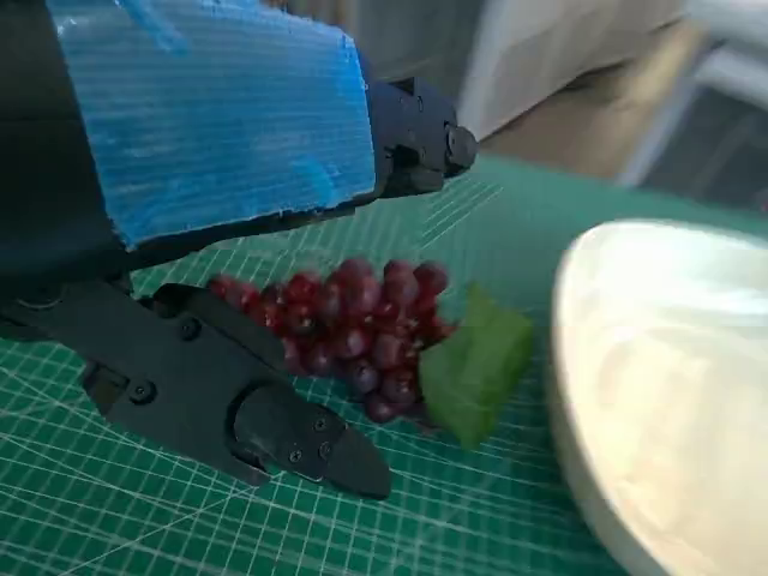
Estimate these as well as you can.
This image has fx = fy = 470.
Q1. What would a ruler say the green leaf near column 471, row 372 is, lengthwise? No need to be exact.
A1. Physically, the green leaf near column 471, row 372 is about 63 mm in length.

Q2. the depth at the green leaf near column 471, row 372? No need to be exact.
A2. Relative to the camera, the green leaf near column 471, row 372 sits at a depth of 206 mm.

